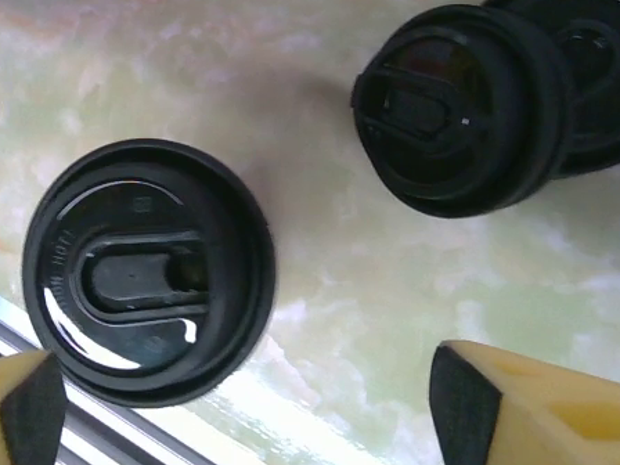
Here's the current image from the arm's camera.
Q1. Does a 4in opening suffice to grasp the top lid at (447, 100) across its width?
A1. Yes

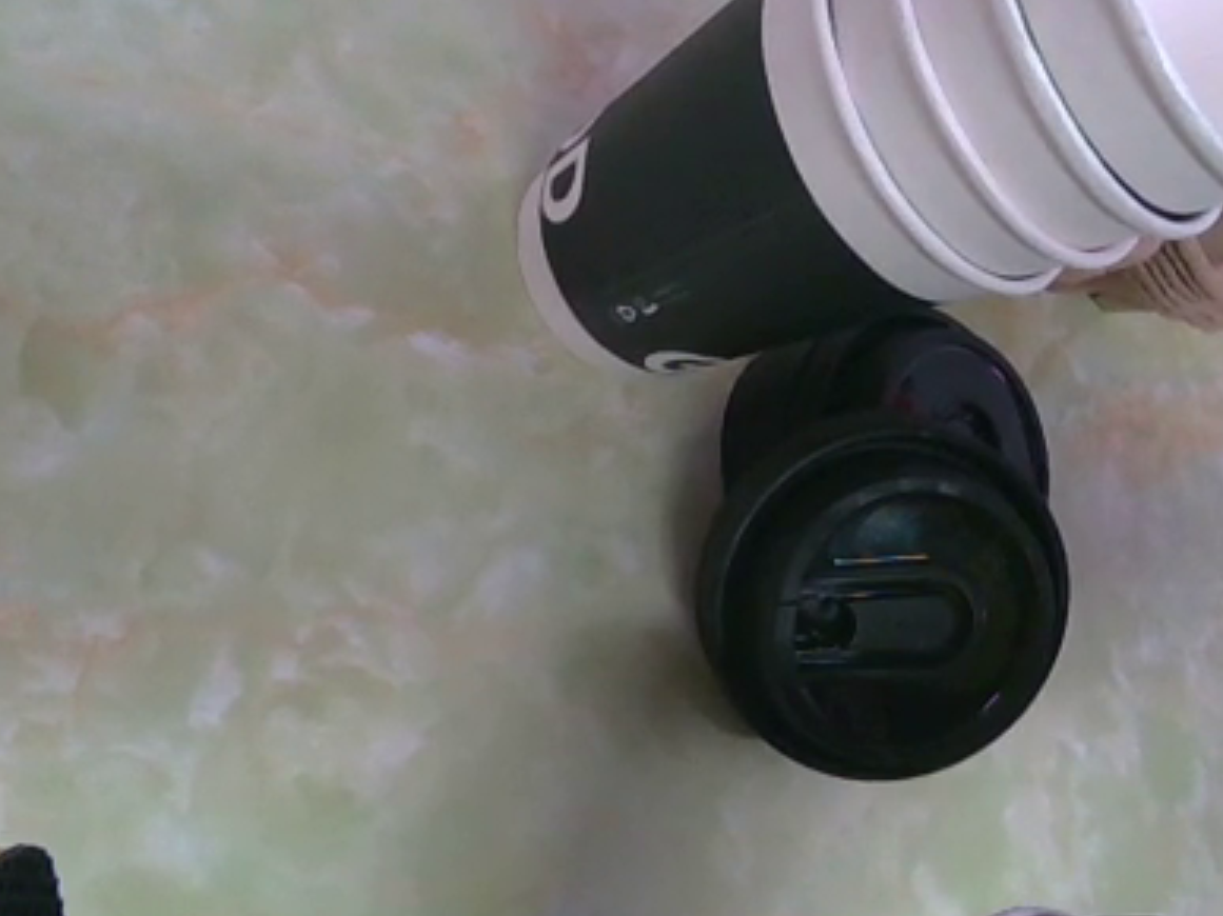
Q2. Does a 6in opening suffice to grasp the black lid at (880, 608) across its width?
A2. Yes

